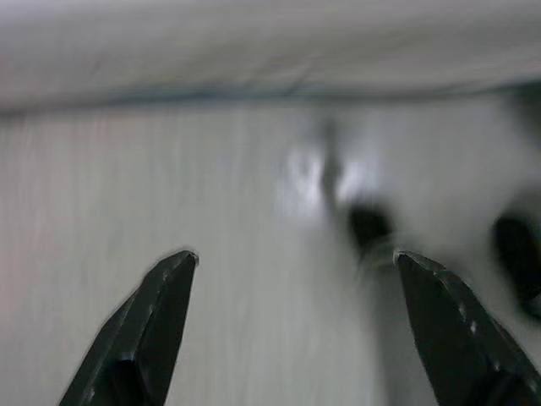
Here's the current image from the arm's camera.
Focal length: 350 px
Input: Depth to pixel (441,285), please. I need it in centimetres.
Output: 8.5
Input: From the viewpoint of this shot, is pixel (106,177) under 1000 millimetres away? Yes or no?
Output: Yes
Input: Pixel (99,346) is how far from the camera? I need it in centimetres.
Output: 6.8
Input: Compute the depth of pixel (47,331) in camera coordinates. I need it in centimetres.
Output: 84.9
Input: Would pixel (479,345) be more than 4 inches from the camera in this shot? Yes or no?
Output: No
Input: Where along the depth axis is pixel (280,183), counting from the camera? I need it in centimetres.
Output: 68.2
